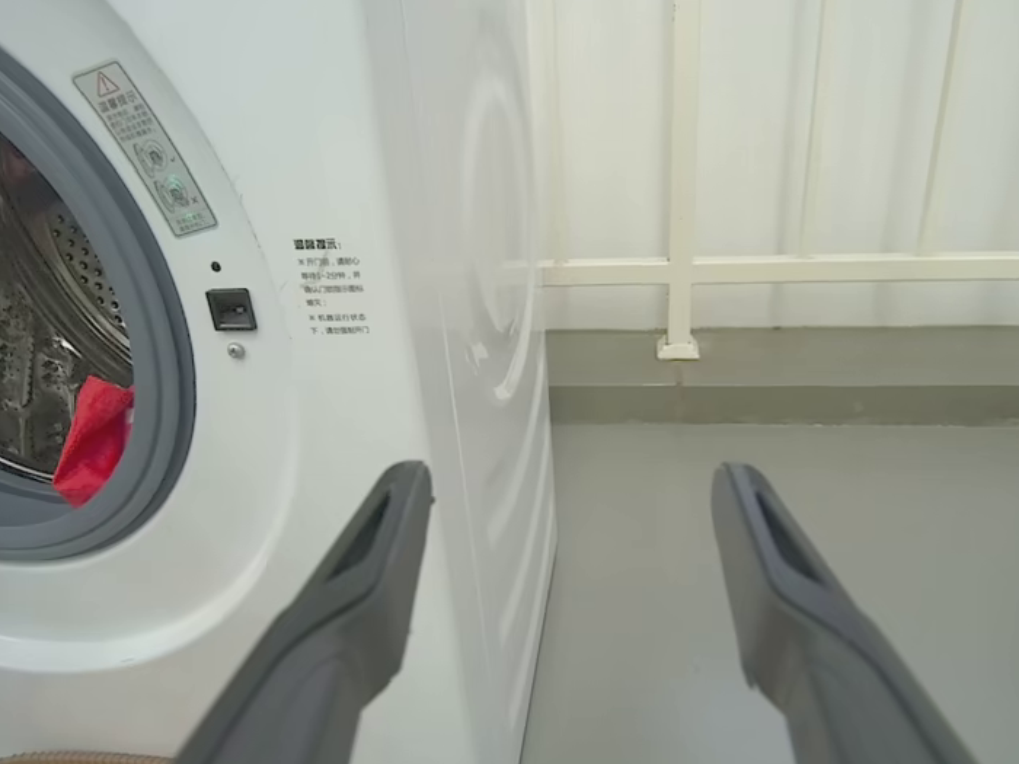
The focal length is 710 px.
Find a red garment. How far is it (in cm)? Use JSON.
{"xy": [99, 428], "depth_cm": 43.0}
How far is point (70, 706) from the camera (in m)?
0.461
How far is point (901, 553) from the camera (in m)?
0.815
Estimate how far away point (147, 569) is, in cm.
42.7
